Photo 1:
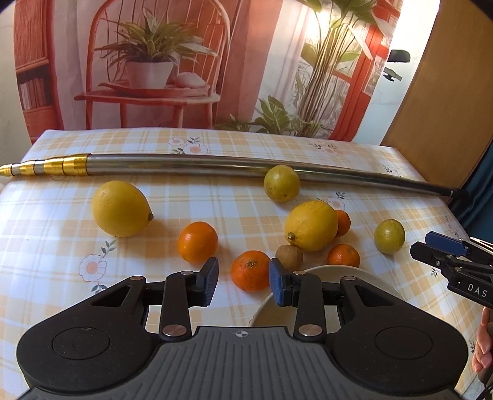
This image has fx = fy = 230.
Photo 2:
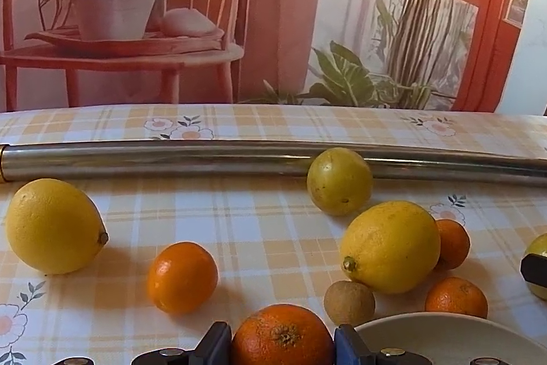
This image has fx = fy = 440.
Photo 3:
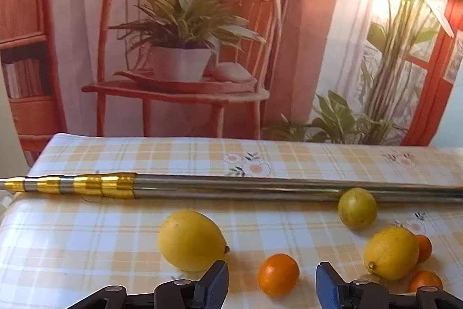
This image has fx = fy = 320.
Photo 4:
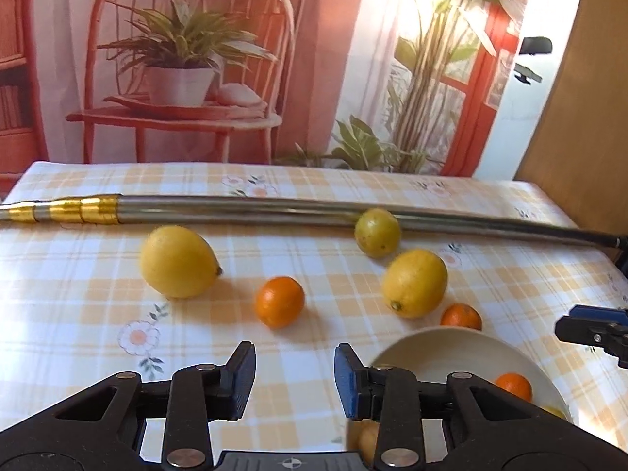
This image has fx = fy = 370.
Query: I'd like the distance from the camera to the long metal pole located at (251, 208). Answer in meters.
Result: 0.356 m
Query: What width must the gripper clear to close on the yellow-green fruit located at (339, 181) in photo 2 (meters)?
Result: 0.047 m
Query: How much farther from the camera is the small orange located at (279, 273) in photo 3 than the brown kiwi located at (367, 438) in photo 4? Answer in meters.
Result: 0.069 m
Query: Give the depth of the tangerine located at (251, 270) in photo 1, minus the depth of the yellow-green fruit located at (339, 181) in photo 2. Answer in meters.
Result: -0.097 m
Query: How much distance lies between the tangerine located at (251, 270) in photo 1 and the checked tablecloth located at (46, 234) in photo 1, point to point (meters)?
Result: 0.234 m
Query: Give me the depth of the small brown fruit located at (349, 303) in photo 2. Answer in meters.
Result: 0.229 m
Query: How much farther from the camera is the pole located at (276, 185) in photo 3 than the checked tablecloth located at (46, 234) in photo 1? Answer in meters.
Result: 0.175 m
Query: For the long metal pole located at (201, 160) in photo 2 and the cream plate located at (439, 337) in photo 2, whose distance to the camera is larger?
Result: The long metal pole
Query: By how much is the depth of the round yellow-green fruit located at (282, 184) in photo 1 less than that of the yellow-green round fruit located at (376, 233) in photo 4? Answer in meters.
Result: 0.064 m
